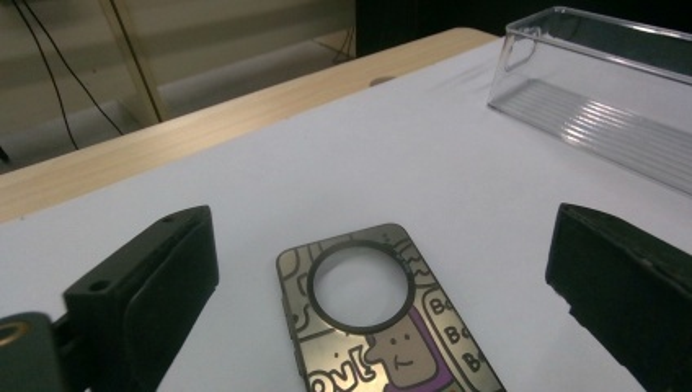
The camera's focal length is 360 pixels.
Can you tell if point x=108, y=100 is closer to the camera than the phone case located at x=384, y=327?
No.
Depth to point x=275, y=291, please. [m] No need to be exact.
Approximately 0.19m.
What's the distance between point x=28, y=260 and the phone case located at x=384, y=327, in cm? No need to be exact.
Approximately 21cm.
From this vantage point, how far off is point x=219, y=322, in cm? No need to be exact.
Approximately 18cm.
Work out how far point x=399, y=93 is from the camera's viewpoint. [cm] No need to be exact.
Approximately 36cm.
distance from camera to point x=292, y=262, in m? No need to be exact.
Approximately 0.19m.
